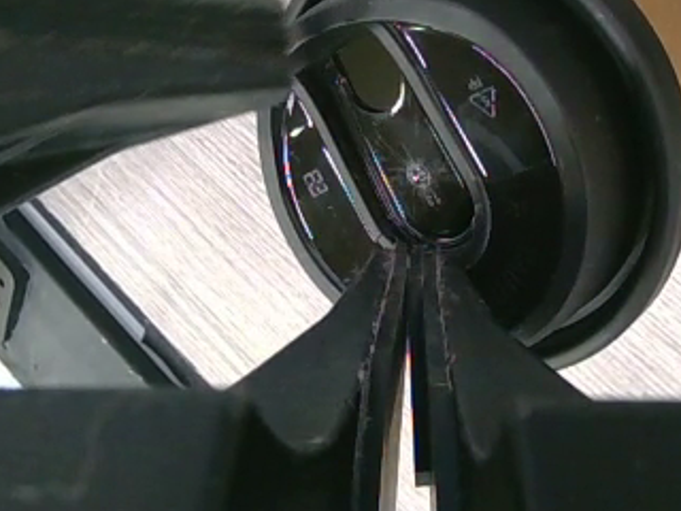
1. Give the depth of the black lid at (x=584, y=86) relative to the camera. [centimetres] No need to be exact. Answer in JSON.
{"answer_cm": 12}
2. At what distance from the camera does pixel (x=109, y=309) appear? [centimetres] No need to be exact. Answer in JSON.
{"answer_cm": 46}
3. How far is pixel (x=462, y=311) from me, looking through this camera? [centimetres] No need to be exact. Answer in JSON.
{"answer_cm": 11}
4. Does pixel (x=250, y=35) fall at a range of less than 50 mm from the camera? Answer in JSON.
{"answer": false}
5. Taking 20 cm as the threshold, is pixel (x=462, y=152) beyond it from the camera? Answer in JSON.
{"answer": false}
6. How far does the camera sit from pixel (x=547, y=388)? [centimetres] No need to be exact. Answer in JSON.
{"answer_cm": 9}
